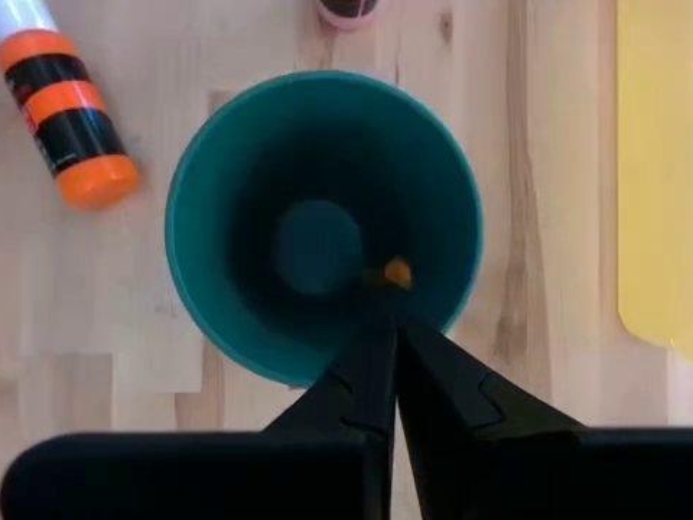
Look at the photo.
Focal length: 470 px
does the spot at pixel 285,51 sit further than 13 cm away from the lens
yes
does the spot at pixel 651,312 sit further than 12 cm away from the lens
yes
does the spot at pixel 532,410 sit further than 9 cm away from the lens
no
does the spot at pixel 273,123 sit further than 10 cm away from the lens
yes
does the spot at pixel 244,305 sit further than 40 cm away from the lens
no
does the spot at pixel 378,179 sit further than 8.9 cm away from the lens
yes
